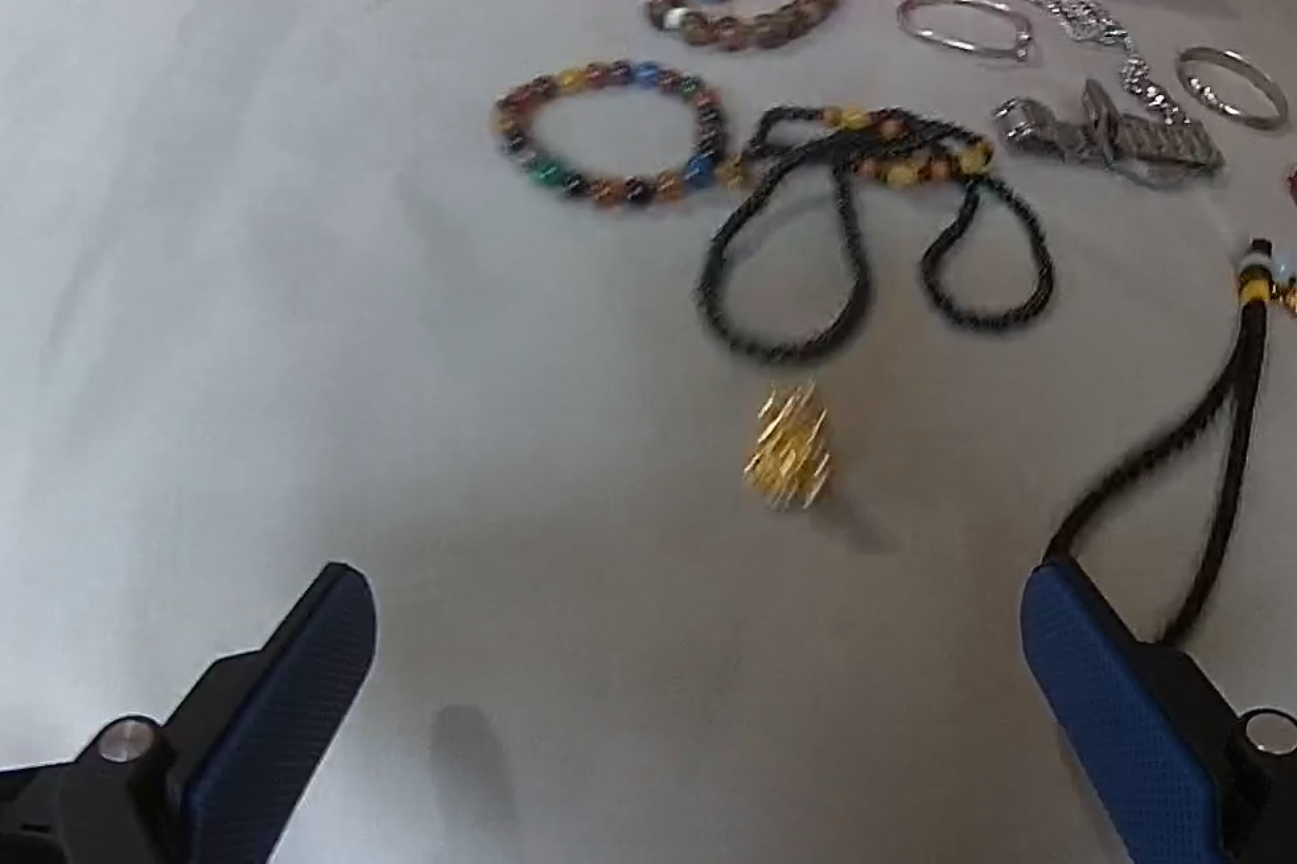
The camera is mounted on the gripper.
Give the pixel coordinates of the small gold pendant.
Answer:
[790, 453]
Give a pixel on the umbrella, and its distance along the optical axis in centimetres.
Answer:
Umbrella not found.
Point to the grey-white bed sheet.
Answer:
[239, 229]
